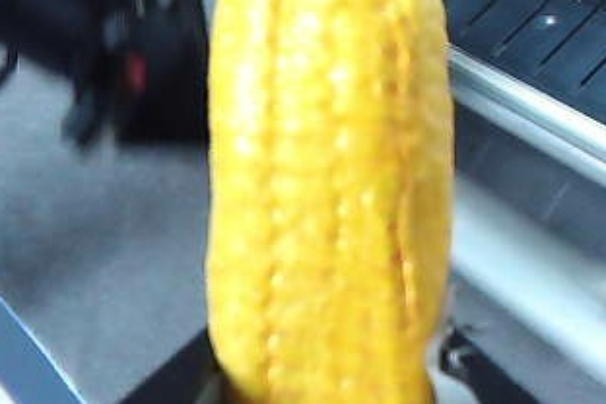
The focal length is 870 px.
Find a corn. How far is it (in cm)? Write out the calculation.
Pixel: (327, 76)
Edges: (210, 242), (447, 242)
Size in pixels = 447 − 210 = 237 px
Actual size ≈ 3.1 cm
Distance = focal length × actual size ÷ size in pixels = 870 × 3.1 ÷ 237 = 11.4 cm
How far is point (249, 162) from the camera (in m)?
0.11
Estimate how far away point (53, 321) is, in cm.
52.3
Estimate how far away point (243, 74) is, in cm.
11.1
